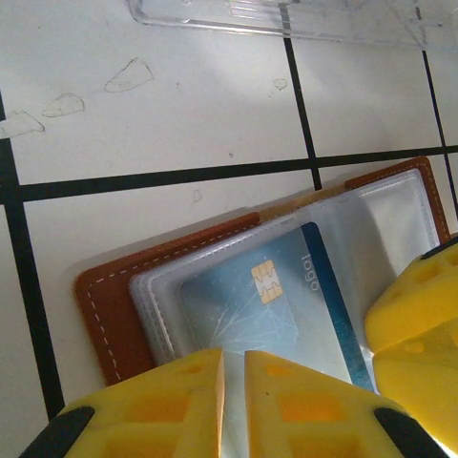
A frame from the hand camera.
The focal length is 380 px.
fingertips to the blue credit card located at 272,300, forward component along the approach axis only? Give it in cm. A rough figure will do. 2 centimeters
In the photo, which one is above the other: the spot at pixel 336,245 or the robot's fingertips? The spot at pixel 336,245
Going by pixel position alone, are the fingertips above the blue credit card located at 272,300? No
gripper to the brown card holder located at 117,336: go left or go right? Left
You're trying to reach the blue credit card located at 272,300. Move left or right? Right
